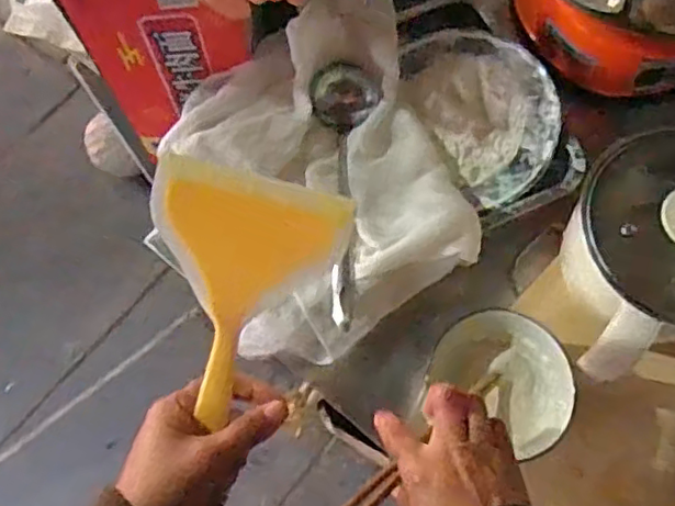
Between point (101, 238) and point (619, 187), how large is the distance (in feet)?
3.732

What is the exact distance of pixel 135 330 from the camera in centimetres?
143.2

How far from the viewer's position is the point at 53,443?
1.393 m

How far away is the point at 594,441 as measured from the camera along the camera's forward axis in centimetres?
62.4

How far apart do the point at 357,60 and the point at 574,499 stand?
452 mm

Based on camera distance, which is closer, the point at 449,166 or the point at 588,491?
the point at 588,491

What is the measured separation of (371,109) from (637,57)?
268 millimetres

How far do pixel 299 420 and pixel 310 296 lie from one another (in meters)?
0.358

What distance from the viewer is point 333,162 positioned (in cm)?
69.3

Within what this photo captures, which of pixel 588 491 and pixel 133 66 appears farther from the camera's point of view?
pixel 133 66

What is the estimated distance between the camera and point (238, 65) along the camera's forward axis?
0.697m

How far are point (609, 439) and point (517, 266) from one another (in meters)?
0.181

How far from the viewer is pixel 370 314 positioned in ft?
2.096

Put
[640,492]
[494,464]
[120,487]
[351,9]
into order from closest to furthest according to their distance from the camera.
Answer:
[120,487] → [494,464] → [640,492] → [351,9]

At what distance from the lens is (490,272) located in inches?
28.08

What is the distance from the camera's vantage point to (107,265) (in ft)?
4.767

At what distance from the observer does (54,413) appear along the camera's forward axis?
139.5cm

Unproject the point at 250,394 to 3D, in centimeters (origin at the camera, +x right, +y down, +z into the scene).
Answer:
(-5.8, 9.4, 46.9)

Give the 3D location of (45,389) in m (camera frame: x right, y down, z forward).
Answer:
(-0.591, 0.273, 1.417)

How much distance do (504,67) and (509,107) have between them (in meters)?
0.044

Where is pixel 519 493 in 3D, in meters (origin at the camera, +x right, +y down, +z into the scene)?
(0.122, 0.160, 0.470)

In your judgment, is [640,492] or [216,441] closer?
[216,441]

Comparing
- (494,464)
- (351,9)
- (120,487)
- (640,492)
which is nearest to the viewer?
(120,487)
